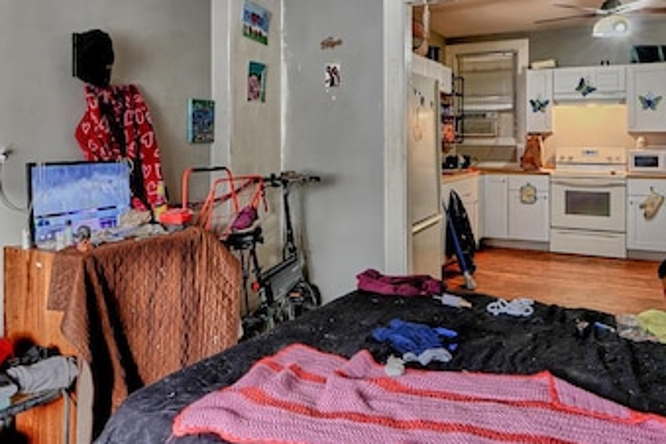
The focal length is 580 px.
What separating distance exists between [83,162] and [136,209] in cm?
35

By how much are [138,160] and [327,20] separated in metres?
1.65

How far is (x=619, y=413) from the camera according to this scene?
5.10 ft

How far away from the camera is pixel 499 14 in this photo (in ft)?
18.9

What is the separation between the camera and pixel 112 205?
2.75 metres

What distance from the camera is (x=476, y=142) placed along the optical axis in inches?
277

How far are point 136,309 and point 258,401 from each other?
3.70 ft

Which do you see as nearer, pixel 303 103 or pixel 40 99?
pixel 40 99

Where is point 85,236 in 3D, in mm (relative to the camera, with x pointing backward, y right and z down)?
(-2402, -1037, 54)

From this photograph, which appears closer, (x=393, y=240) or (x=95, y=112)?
(x=95, y=112)

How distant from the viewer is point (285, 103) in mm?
4015

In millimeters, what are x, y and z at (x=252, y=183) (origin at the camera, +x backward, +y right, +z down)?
(-3719, -527, -259)

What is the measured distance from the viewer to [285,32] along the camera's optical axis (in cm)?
395

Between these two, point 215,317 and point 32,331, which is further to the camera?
point 215,317

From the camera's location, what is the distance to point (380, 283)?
269 centimetres

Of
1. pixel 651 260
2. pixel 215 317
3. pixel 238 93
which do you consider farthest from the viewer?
pixel 651 260

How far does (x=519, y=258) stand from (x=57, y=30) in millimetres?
4971

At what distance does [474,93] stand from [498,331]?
530cm

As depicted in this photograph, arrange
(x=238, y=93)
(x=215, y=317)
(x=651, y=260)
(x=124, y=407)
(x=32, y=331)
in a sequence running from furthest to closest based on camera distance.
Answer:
(x=651, y=260)
(x=238, y=93)
(x=215, y=317)
(x=32, y=331)
(x=124, y=407)

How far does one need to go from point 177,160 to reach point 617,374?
2485 millimetres

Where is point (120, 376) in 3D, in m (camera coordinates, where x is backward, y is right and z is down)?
(-2.35, -0.84, 0.60)

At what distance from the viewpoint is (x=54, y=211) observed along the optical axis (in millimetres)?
2483

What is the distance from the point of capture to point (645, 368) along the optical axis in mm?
1865
